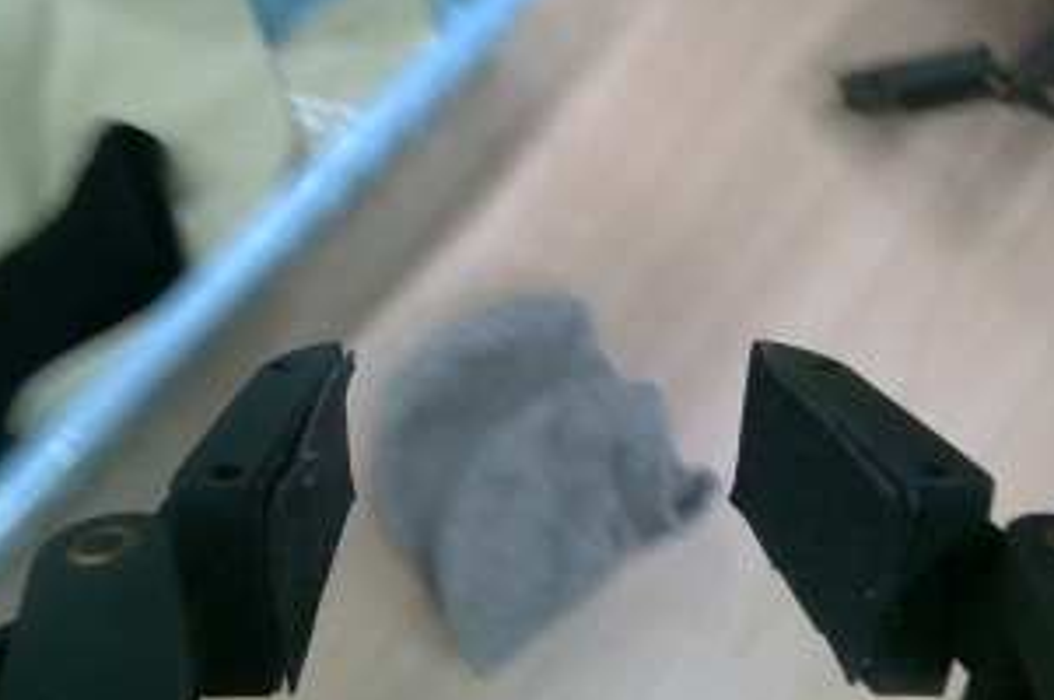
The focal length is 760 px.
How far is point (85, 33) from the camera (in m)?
0.191
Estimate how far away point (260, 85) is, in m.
0.186
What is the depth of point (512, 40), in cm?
22.4
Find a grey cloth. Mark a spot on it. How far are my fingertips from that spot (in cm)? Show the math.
Where the fingertips would meet: at (537, 400), depth ~ 11.4 cm
Grey cloth: at (527, 463), depth ~ 19.2 cm
Ahead = object depth - fingertip depth = 19.2 - 11.4 = 7.8 cm
Right of the fingertips ~ 0.4 cm
Down from the fingertips ~ 2.1 cm
Total distance = sqrt(ahead**2 + right**2 + down**2) = sqrt(7.8**2 + 0.4**2 + 2.1**2) = 8.1 cm
